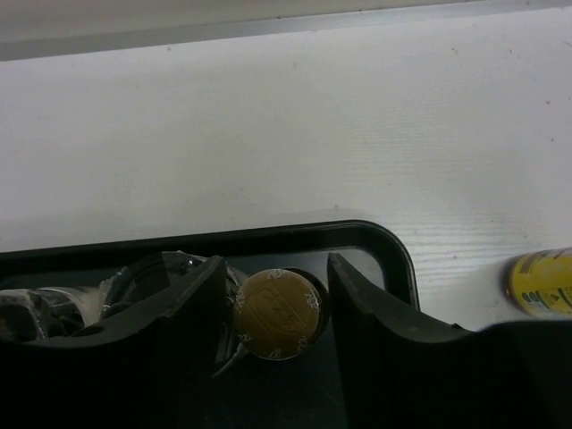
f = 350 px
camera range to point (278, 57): 0.306 metres.
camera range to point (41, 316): 0.159 metres.
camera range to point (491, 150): 0.271 metres.
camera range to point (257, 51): 0.309 metres.
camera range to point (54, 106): 0.315 metres.
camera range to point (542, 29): 0.291 metres.
